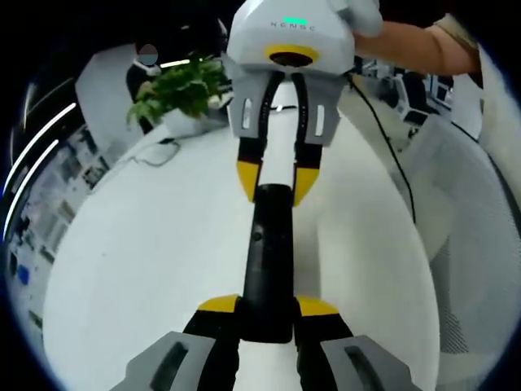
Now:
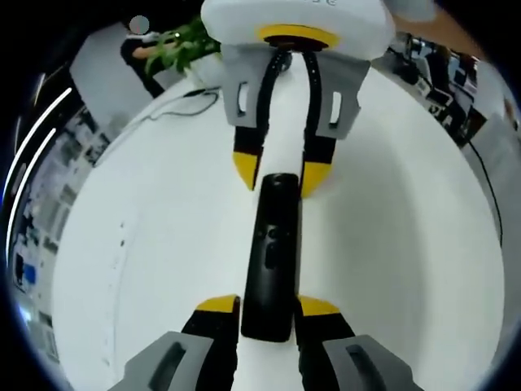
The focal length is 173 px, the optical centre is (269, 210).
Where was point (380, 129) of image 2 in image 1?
[276, 171]
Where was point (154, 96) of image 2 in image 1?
[143, 135]
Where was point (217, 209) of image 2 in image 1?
[149, 237]
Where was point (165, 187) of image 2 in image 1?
[130, 221]
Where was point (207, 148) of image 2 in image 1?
[156, 196]
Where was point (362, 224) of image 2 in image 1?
[214, 250]
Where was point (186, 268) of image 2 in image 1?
[129, 267]
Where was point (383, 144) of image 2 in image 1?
hidden
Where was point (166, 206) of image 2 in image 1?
[128, 232]
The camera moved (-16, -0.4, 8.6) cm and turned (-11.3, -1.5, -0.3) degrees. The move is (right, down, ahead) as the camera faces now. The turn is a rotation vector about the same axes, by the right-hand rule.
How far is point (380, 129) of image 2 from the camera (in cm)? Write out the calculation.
Match in image 1: (276, 171)
Lens distortion: too large to triangulate
Estimated depth ≈ 21.8 cm
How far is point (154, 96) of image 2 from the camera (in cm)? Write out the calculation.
Match in image 1: (143, 135)
Lens distortion: too large to triangulate
Estimated depth ≈ 86.2 cm
